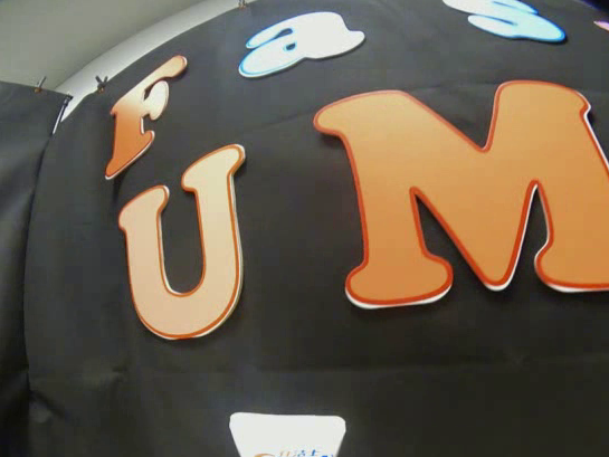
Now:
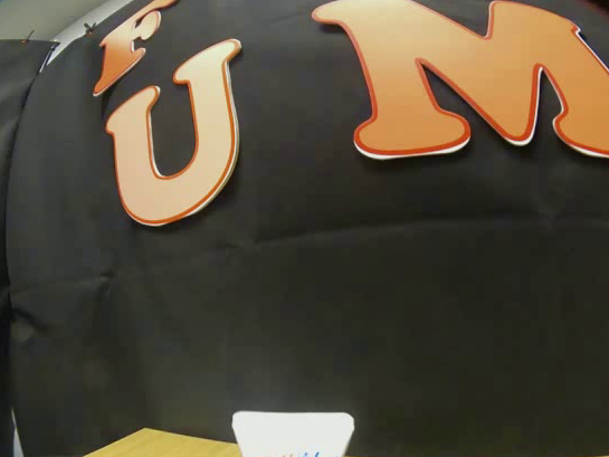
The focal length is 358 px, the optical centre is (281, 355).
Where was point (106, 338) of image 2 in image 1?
[120, 427]
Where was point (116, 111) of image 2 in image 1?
[128, 205]
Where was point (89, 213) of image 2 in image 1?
[103, 307]
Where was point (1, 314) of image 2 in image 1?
[20, 396]
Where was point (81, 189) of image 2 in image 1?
[94, 283]
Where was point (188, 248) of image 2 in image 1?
[196, 365]
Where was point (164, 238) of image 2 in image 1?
[175, 351]
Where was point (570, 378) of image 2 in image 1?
out of view
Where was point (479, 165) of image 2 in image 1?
[459, 311]
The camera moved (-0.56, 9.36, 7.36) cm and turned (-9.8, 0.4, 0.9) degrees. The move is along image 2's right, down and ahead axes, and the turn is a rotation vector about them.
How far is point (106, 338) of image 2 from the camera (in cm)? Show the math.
Match in image 1: (120, 427)
Lens distortion: too large to triangulate
Estimated depth ~ 61.9 cm
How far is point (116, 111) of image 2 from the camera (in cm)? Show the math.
Match in image 1: (128, 205)
Lens distortion: too large to triangulate
Estimated depth ~ 46.0 cm
